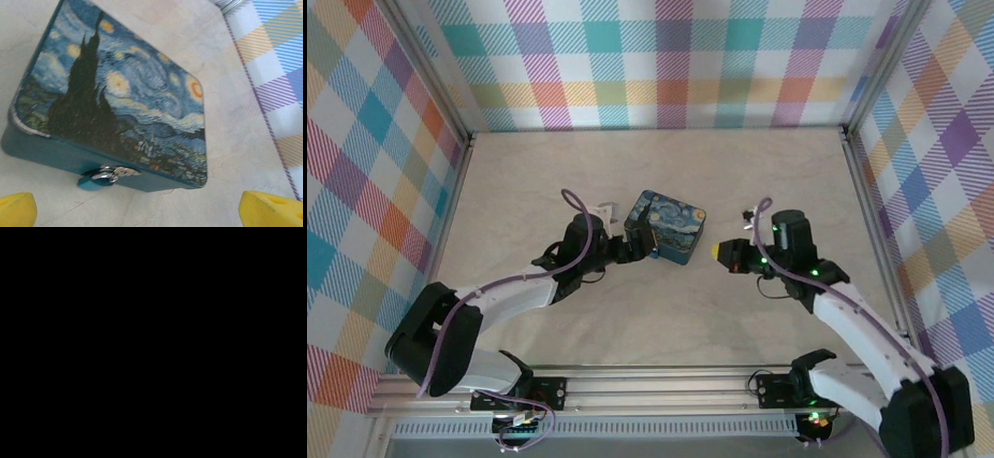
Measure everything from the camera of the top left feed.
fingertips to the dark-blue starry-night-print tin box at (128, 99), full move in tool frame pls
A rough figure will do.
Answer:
0 inches to the left / 1 inch up / 3 inches forward
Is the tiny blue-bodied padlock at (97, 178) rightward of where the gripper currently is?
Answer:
Nope
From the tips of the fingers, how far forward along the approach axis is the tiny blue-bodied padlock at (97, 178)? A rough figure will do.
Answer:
3 inches
